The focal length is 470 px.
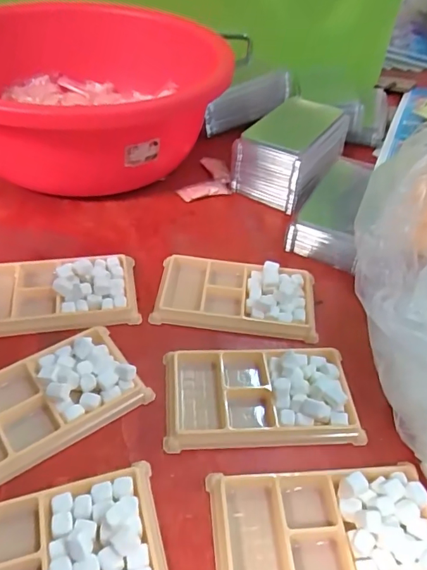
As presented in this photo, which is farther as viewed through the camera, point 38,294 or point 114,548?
point 38,294

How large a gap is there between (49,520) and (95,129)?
28.3 cm

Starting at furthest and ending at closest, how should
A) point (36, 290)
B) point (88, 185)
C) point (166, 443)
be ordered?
1. point (88, 185)
2. point (36, 290)
3. point (166, 443)

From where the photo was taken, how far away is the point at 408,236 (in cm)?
38.5

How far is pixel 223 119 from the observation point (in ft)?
1.843

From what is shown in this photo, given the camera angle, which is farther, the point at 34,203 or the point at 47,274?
the point at 34,203

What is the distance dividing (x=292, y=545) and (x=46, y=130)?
34.9cm

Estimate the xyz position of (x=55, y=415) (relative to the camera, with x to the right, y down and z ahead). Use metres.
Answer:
(-0.107, 0.088, 0.322)

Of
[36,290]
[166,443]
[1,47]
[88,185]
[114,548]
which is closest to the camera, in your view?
[114,548]

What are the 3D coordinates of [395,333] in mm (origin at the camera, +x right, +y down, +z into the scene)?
(122, 33, 315)

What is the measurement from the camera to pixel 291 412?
327mm

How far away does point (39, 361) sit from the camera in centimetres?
34.8

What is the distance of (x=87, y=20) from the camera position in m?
0.556

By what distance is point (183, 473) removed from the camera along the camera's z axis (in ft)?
0.993

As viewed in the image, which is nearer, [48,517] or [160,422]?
[48,517]

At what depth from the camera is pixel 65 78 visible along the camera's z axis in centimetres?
61.6

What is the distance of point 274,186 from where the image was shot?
48.4 centimetres

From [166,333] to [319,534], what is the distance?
0.608 feet

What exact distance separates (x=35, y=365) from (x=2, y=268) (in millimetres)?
116

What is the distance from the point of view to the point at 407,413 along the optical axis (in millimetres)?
310

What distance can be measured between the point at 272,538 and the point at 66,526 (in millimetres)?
120

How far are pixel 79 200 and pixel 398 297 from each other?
33.0 centimetres

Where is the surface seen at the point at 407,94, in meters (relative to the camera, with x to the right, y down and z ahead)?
(0.272, -0.268, 0.666)
